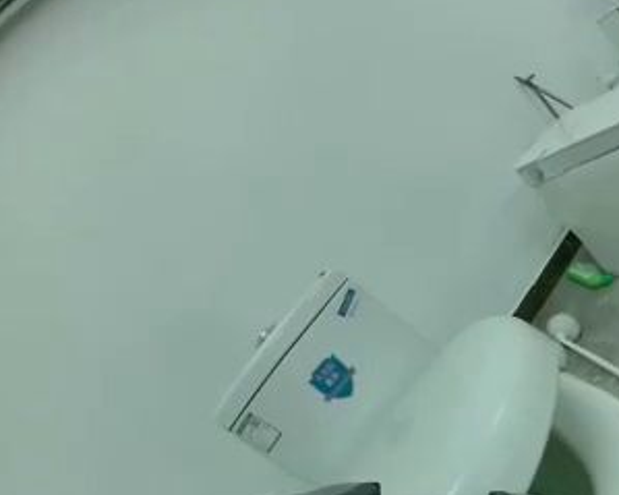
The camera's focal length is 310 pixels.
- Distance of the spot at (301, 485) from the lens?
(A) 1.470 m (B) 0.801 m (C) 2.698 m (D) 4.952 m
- (B) 0.801 m
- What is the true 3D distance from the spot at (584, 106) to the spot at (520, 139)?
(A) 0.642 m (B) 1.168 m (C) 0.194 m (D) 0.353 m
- (D) 0.353 m
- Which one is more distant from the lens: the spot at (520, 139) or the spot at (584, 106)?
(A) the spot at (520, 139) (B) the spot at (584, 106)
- (A) the spot at (520, 139)
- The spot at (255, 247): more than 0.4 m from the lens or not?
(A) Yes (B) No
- (A) Yes
